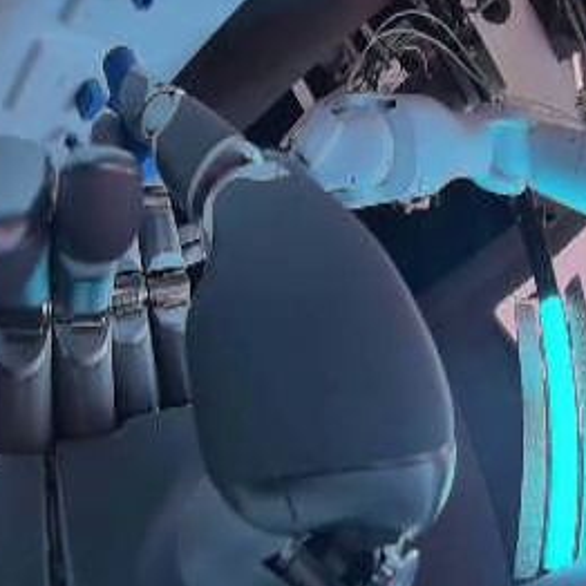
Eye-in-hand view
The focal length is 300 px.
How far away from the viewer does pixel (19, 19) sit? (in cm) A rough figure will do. about 8cm
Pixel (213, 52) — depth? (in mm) about 278mm
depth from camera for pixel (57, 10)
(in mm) about 99mm
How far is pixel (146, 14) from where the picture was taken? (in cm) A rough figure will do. about 15cm
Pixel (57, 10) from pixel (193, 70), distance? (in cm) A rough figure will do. about 20cm
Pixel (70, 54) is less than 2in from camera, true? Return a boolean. false
